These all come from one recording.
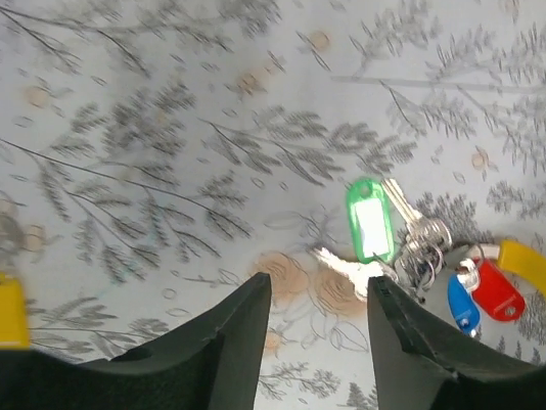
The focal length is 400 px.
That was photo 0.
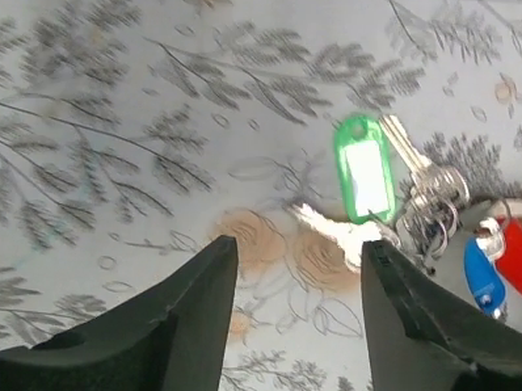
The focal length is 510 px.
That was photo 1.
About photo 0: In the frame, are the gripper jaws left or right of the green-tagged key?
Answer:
left
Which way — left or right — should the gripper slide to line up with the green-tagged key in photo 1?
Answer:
right
